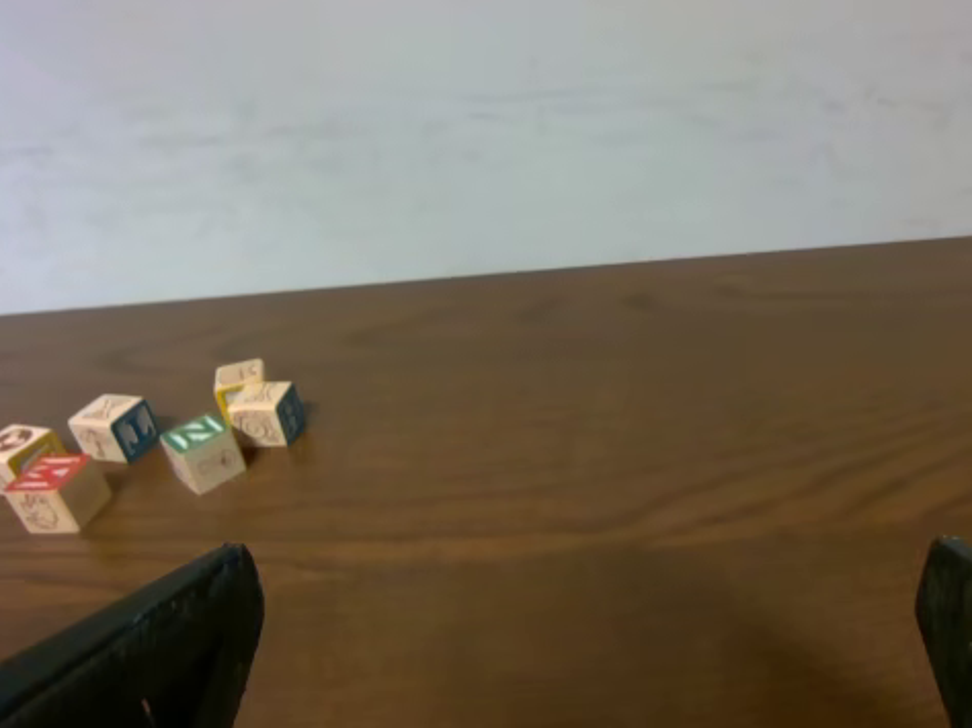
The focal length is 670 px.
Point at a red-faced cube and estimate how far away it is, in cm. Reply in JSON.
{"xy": [56, 489], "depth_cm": 33.8}
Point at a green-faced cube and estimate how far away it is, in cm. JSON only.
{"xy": [199, 452], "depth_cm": 36.5}
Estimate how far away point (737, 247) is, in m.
0.622
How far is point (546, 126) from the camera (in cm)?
55.4
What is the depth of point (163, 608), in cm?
7.4
